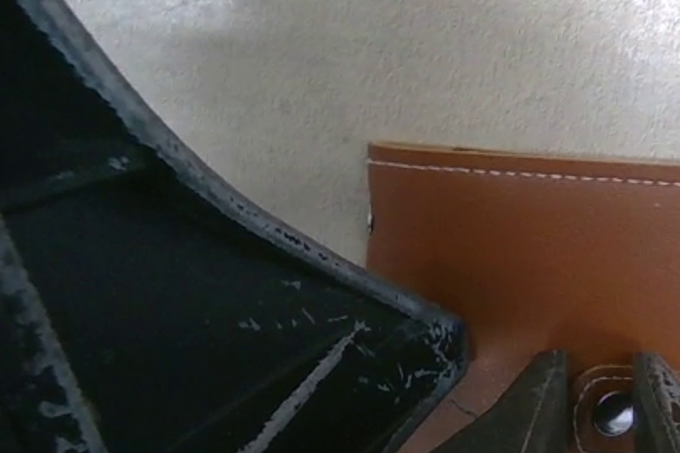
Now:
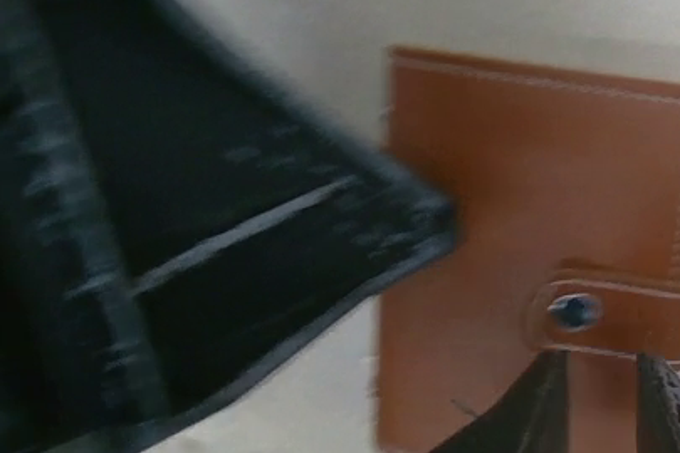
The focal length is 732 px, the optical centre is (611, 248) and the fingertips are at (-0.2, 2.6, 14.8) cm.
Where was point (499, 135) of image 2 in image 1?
[509, 238]
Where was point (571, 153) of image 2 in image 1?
[595, 250]
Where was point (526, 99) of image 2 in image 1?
[537, 196]
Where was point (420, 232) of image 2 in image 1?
[439, 363]
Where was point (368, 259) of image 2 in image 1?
[395, 404]
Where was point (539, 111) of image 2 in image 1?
[554, 208]
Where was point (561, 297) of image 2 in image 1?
[597, 397]
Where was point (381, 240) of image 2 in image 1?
[405, 381]
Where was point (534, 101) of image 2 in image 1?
[547, 197]
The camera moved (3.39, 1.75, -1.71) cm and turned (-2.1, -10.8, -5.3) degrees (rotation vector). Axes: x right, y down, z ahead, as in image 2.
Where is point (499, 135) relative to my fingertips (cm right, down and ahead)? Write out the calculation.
Match in image 1: (509, 238)
Lens distortion: small
Corrected for the turn = (509, 238) rotated by (2.1, 10.8, 5.3) degrees = (650, 208)
Shift in x = 650 - 499 = 151 px
Pixels from centre = 650 - 611 = 39 px
Depth = (focal length * move right - pixels from centre * move ahead) / shift = (732 * 3.39 - 39 * (-1.71)) / 151 = (2481.48 - (-66.69)) / 151 = 2548.17 / 151 = 16.9 cm
Right of the camera = (x - centre x) * depth / focal length = (499 - 611) * 16.9 / 732 = -2.6 cm
Down from the camera = (y - centre y) * depth / focal length = (135 - 248) * 16.9 / 732 = -2.6 cm
Offset = (right, down, depth) - fingertips = (-2.6, -2.6, 16.9) - (-0.2, 2.6, 14.8) = (-2.4, -5.2, 2.1) cm
Between the fingers? no
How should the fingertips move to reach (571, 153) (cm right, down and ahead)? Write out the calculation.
Match in image 1: (595, 250)
Lens distortion: small
Corrected for the turn = (595, 250) rotated by (2.1, 10.8, 5.3) degrees = (735, 228)
Shift in x = 735 - 571 = 164 px
Pixels from centre = 735 - 611 = 124 px
Depth = (focal length * move right - pixels from centre * move ahead) / shift = (732 * 3.39 - 124 * (-1.71)) / 164 = (2481.48 - (-212.04)) / 164 = 2693.52 / 164 = 16.4 cm
Right of the camera = (x - centre x) * depth / focal length = (571 - 611) * 16.4 / 732 = -0.9 cm
Down from the camera = (y - centre y) * depth / focal length = (153 - 248) * 16.4 / 732 = -2.1 cm
Offset = (right, down, depth) - fingertips = (-0.9, -2.1, 16.4) - (-0.2, 2.6, 14.8) = (-0.7, -4.7, 1.6) cm
Between the fingers? no
